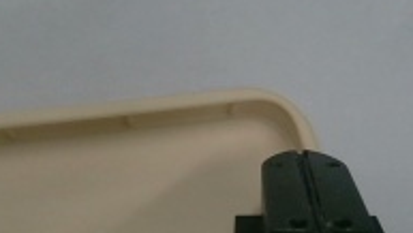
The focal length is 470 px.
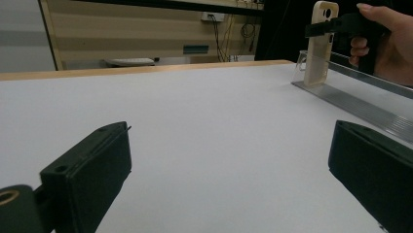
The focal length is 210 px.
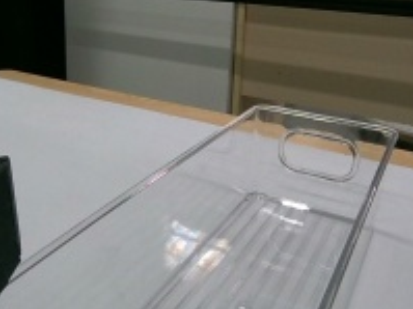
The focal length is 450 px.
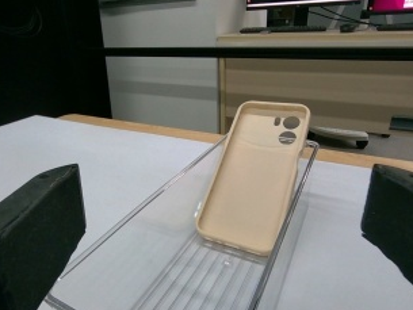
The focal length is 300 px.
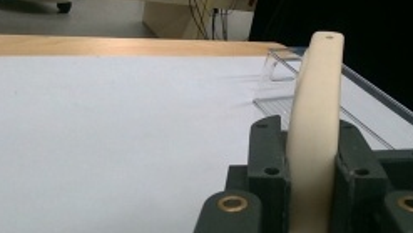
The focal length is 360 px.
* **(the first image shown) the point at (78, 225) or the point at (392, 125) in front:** the point at (78, 225)
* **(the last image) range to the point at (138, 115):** 38.1 cm
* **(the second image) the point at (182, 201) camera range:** 18.1 cm
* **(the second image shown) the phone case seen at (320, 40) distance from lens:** 44.5 cm
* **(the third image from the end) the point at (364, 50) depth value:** 138.9 cm
